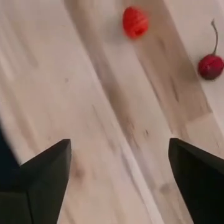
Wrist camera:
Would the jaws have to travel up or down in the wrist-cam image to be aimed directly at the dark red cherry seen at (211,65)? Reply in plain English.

As shown by the wrist cam, the gripper reaches the dark red cherry seen at (211,65) in aim by moving up.

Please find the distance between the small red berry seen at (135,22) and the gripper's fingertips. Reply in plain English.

From the fingertips, the distance to the small red berry seen at (135,22) comes to 121 millimetres.

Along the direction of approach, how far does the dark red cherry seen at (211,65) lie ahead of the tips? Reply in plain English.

The along-axis distance from the fingertips to the dark red cherry seen at (211,65) works out to 87 millimetres.

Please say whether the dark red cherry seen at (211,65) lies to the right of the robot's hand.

Yes

